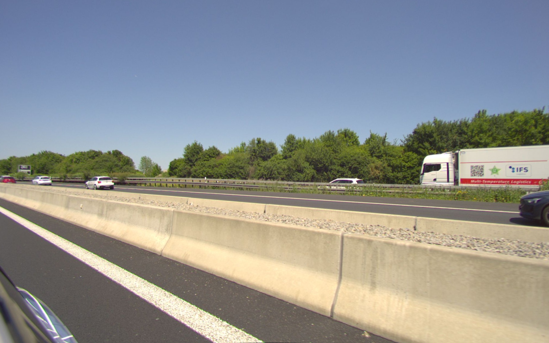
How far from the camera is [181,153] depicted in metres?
76.6

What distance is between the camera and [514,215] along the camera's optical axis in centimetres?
984

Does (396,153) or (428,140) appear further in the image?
(396,153)

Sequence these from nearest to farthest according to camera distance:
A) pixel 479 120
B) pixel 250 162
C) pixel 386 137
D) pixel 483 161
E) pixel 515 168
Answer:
pixel 515 168, pixel 483 161, pixel 479 120, pixel 386 137, pixel 250 162

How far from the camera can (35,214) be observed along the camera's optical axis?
11450 mm

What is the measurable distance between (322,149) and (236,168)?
67.5ft

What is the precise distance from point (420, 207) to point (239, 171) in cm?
5398

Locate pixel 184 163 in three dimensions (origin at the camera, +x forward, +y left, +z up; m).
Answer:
(78.70, 23.83, 1.90)

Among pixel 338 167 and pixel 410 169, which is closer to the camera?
pixel 410 169

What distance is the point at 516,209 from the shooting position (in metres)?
11.5

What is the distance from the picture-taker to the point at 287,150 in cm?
6243

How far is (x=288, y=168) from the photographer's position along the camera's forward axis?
188ft

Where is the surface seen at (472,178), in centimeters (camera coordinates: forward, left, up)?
(2224, -1576, -60)

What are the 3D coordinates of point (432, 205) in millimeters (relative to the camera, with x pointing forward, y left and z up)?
(13155, -7486, -1559)

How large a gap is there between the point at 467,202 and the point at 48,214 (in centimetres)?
1806

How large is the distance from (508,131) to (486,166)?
27612 millimetres

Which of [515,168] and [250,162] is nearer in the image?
[515,168]

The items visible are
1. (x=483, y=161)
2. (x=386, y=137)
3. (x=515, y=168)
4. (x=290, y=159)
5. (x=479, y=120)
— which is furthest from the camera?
(x=290, y=159)

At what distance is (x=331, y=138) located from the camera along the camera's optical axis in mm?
56673

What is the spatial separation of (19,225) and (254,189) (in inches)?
748

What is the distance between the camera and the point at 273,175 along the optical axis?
5926 cm

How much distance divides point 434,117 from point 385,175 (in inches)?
525

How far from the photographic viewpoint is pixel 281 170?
2310 inches
